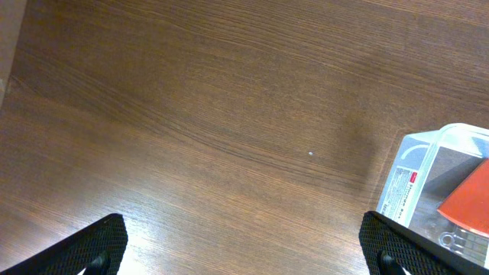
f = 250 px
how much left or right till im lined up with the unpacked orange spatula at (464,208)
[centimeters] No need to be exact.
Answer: 28 centimeters right, approximately.
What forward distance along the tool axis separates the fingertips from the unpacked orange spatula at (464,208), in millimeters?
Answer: 170 millimeters from the fingertips.
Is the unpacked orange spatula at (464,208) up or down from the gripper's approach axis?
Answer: Move down.
